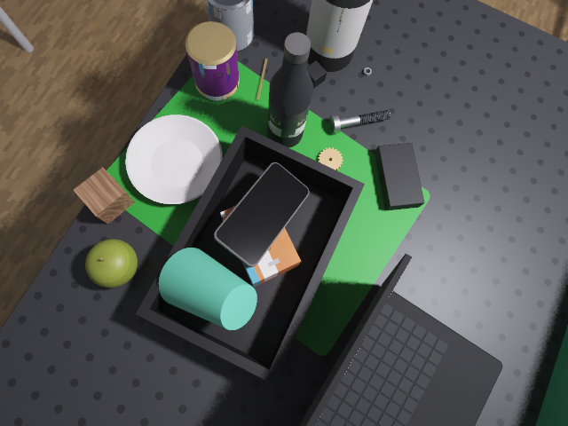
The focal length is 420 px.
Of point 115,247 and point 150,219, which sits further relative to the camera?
point 150,219

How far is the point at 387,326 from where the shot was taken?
24.60 inches

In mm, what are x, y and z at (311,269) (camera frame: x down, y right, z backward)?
(86, 43, -648)

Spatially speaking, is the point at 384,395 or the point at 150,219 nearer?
the point at 384,395

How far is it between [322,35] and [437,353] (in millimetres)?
511

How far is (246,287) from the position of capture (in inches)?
20.16

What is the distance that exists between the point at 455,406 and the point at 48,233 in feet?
3.83

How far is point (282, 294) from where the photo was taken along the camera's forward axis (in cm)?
63.6

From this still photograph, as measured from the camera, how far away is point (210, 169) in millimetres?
667

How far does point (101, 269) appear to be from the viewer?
57.2cm

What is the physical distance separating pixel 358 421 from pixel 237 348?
19.8 centimetres

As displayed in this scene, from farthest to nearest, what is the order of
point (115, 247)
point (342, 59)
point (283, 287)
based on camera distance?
point (342, 59) > point (283, 287) > point (115, 247)

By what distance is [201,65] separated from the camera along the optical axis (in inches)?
24.12

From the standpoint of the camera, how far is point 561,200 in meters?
0.71

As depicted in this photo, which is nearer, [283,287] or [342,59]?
[283,287]

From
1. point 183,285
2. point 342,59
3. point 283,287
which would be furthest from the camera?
point 342,59

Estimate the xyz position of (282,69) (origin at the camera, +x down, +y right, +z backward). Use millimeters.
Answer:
(-178, -2, -523)

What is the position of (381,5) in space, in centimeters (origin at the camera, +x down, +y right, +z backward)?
(-38.3, 18.0, -78.1)

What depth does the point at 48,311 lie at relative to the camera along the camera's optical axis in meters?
0.61

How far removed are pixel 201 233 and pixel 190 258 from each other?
8.9 centimetres

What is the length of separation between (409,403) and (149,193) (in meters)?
0.49

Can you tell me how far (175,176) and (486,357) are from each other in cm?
54.6

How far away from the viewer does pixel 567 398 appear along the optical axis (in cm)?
58.4
